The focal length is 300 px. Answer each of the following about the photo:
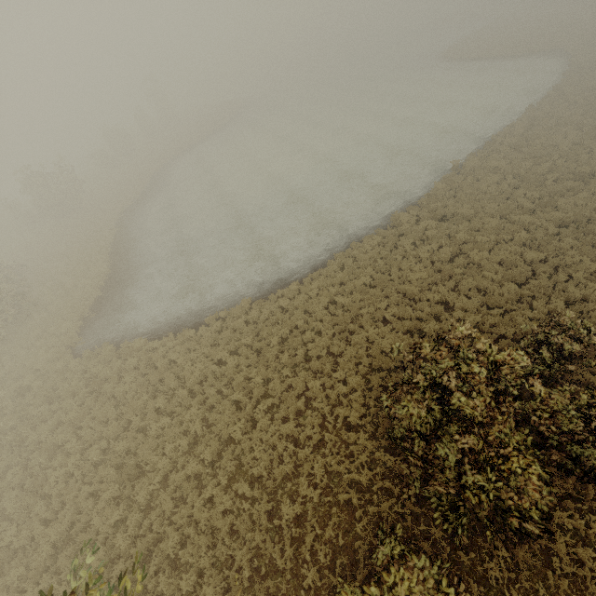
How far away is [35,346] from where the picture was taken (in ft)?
60.2

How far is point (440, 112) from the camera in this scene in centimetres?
3091

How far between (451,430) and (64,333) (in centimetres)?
2182

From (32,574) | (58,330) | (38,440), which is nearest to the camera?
(32,574)

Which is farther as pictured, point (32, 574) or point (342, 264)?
point (342, 264)

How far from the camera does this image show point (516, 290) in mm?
12820

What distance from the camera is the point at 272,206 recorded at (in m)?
25.1

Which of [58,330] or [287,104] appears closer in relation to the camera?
[58,330]

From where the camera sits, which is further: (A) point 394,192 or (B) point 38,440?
(A) point 394,192

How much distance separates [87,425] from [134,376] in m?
2.68

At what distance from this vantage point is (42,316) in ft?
67.9

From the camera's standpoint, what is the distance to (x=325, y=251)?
61.2ft

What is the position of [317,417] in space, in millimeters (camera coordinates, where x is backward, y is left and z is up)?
(-11234, -720, -4511)

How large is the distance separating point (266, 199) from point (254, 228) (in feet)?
14.9

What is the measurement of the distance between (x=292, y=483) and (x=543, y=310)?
38.4 feet

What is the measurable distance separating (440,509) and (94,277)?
25767 millimetres

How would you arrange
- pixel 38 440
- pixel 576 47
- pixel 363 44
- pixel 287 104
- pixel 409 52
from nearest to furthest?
pixel 38 440, pixel 576 47, pixel 287 104, pixel 409 52, pixel 363 44

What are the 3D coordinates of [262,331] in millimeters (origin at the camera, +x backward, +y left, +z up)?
(-14594, 1756, -1619)

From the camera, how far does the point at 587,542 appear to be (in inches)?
297
